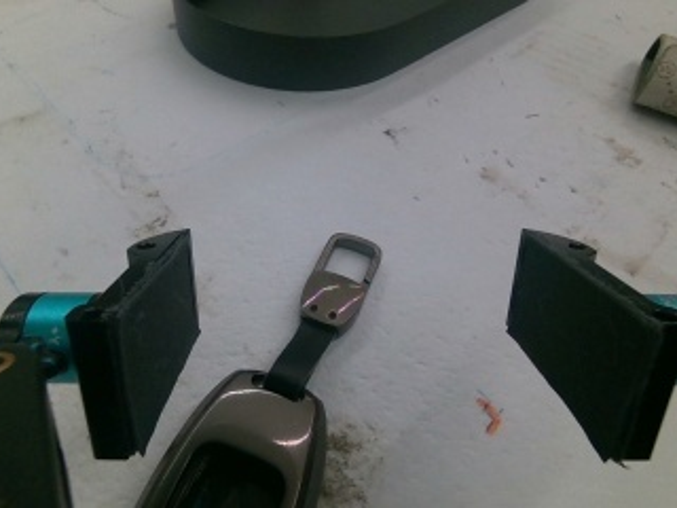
Tell me the distance from the viewpoint to the spot at <204, 125>. [millimetres]

220mm.

Tell me the distance from the viewpoint to the spot at <580, 166>. [millimetres]

229mm.

Tell me the distance from the viewpoint to the spot at <125, 189>. [millimetres]

190mm.

Tell me the distance from the viewpoint to the spot at <1, 104>. [millimetres]

216mm.

Tell me the distance from the viewpoint to the spot at <434, 39>. [millimetres]

274mm.

Tell me the distance from the viewpoint to the spot at <326, 284>. [millimetres]

164mm.

Not the pixel distance, the real one: how far is the spot at <125, 189> from the spot at <102, 193>, in millimetres?

9mm.

